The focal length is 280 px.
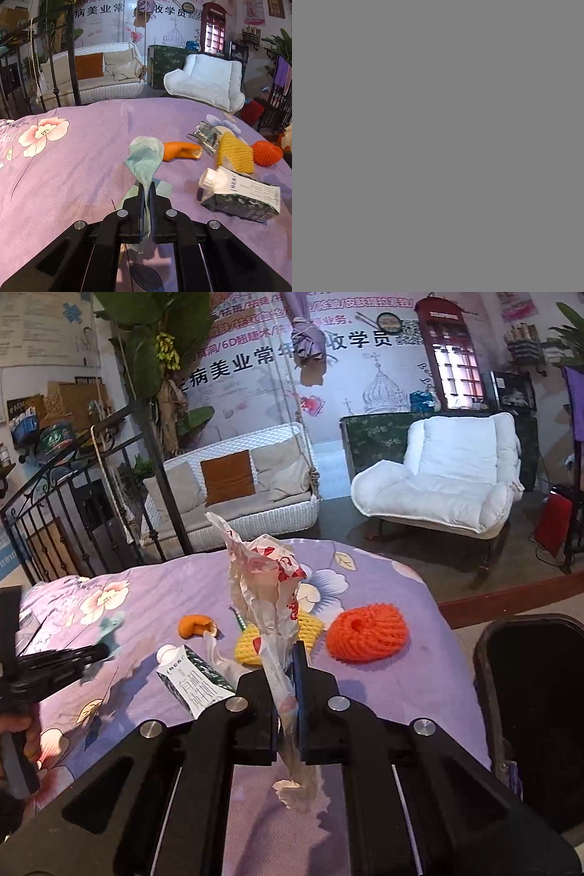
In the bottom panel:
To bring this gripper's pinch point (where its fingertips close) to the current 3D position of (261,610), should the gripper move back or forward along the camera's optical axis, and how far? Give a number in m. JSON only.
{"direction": "back", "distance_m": 0.027}

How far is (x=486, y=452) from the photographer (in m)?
1.214

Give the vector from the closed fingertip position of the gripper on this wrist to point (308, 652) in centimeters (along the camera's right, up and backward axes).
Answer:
(2.1, -3.7, -16.3)

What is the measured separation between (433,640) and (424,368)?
278.8 cm

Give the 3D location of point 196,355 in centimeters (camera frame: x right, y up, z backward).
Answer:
(-89.4, 219.1, -185.7)

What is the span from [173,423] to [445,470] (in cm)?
208.8

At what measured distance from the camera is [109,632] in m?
0.415

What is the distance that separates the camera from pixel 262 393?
207.7 cm

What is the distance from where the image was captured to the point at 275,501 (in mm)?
1422

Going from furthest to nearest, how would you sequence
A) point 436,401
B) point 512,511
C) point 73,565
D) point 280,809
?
point 436,401, point 512,511, point 73,565, point 280,809

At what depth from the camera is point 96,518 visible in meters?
1.413

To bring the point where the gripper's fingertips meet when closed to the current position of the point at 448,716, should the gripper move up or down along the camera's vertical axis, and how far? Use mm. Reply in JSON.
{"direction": "down", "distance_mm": 70}

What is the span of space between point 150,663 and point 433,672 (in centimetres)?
33.9

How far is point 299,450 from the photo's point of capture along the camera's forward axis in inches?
61.94

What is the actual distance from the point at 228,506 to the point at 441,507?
1.191 metres

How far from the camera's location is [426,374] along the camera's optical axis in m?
1.799

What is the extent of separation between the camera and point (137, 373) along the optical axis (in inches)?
53.06

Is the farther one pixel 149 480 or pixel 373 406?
pixel 373 406

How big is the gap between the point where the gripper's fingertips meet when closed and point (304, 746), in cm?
6.6

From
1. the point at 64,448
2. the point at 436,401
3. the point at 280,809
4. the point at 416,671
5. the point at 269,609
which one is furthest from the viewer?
the point at 436,401

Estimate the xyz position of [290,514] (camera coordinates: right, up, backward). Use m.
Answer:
(-0.005, 0.349, -1.359)

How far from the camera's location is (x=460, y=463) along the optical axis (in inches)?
52.17

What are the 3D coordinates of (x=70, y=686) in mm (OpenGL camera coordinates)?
(-340, -161, -304)

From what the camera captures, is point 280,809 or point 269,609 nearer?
point 269,609

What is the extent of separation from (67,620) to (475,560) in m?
1.609

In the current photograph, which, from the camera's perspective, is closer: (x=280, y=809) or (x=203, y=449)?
(x=280, y=809)

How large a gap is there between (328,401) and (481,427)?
1395 mm
